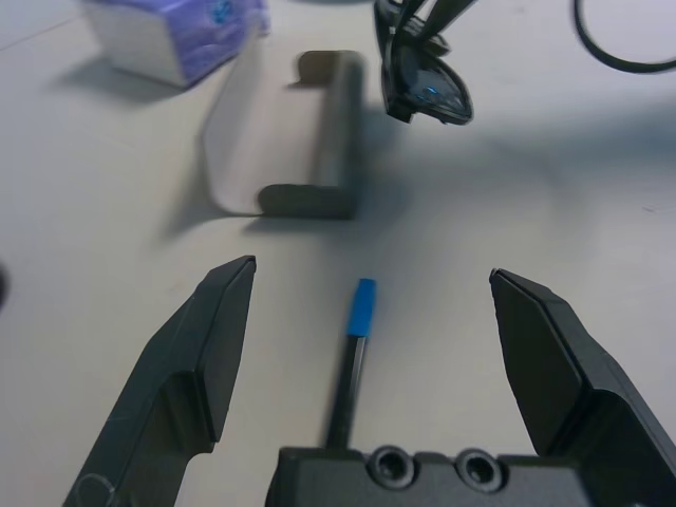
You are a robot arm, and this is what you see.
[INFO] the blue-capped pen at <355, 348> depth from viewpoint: 19.8 centimeters.
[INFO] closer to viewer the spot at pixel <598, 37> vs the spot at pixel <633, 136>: The spot at pixel <633, 136>.
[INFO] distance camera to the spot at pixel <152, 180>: 28.6 centimeters.
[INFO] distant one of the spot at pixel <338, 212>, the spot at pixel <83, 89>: The spot at pixel <83, 89>.
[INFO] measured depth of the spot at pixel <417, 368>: 19.5 centimeters.
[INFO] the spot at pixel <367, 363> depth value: 19.8 centimeters.
